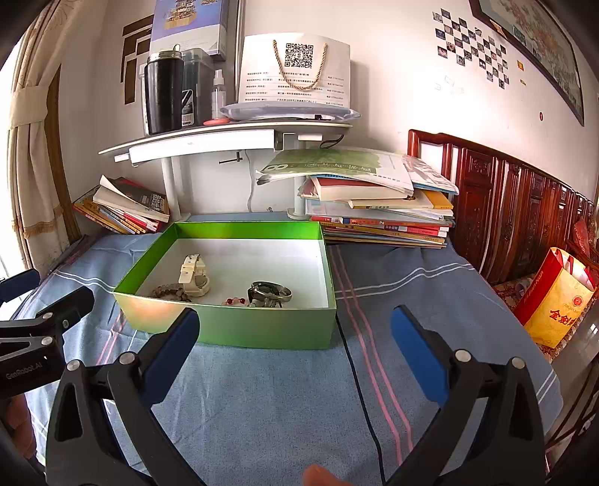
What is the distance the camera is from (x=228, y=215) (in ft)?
2.08

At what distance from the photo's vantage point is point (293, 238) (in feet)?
1.34

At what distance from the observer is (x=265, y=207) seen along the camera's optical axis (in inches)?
26.02

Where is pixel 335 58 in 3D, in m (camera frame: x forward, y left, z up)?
(0.372, -0.084, 0.396)

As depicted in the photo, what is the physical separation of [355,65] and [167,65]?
46.8 cm

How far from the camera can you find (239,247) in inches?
16.32

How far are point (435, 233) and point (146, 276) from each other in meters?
0.55

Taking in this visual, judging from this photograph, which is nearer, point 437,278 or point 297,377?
point 297,377

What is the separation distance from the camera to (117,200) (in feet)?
1.41

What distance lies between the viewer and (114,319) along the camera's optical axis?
0.865 ft

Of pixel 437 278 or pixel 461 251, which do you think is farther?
pixel 461 251

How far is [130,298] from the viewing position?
220 mm

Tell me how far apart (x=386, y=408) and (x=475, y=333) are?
18.7 centimetres

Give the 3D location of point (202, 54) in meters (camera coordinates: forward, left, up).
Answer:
(0.326, 0.193, 0.388)

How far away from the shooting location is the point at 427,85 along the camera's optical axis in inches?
19.18

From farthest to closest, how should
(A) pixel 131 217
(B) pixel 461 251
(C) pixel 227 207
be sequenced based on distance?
(B) pixel 461 251 > (C) pixel 227 207 > (A) pixel 131 217

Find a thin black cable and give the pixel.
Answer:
[358, 389]

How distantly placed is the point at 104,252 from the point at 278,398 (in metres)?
0.52
